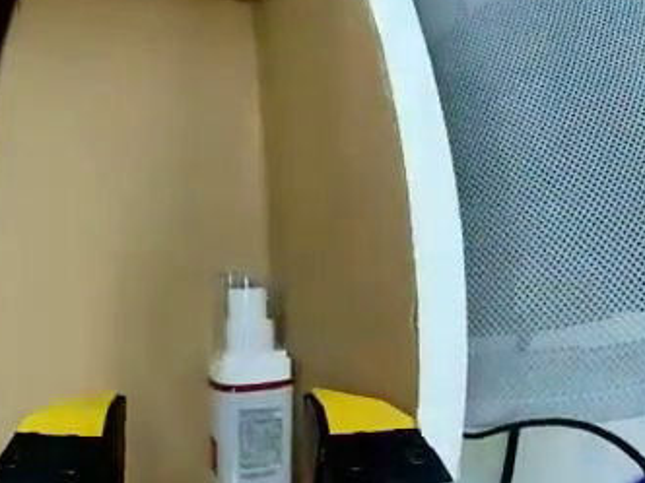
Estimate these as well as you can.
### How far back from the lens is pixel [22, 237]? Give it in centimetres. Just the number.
12.5

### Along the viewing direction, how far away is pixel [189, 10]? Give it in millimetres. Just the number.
175

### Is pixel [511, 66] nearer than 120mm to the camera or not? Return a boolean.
False

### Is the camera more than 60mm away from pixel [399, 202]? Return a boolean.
True

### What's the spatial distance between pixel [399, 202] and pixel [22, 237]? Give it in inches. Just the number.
5.3

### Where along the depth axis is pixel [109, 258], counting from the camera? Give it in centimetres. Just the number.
14.3

